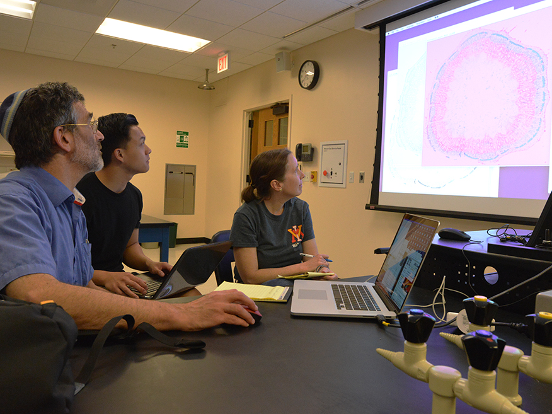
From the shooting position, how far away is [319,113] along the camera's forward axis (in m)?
4.23

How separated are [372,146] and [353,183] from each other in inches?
16.1

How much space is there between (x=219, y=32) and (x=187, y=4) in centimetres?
67

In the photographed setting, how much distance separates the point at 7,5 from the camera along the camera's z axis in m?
3.79

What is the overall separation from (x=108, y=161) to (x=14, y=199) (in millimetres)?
1094

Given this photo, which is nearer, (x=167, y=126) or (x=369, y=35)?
(x=369, y=35)

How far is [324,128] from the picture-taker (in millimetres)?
4168

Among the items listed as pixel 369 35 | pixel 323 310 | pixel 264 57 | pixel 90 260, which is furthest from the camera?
pixel 264 57

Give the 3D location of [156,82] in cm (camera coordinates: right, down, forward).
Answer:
(-184, -192, 601)

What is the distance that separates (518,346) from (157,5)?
3.80 meters

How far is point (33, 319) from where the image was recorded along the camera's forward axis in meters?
0.53

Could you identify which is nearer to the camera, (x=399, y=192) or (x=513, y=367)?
(x=513, y=367)

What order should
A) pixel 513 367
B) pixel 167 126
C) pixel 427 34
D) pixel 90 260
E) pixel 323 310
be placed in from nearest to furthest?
1. pixel 513 367
2. pixel 323 310
3. pixel 90 260
4. pixel 427 34
5. pixel 167 126

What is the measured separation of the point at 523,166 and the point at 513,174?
8 cm

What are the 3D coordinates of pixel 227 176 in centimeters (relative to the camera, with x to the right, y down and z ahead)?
(-75, -47, 597)

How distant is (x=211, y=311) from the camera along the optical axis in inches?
36.9

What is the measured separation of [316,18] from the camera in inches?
146

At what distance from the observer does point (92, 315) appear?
0.85 m

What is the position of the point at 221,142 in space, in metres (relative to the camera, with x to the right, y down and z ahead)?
(-0.86, -1.02, 6.14)

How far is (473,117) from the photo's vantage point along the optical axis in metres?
2.75

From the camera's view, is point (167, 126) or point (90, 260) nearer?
point (90, 260)

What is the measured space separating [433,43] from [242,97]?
10.0 feet

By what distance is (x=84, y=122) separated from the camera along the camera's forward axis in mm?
1254
